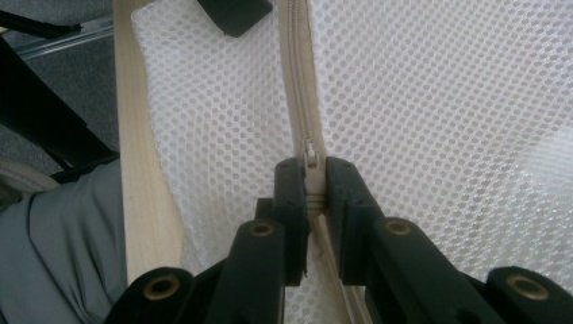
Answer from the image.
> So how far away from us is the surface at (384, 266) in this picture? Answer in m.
0.061 m
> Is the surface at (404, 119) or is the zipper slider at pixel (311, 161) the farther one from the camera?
The surface at (404, 119)
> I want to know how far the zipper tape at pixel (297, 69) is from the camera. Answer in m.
0.122 m
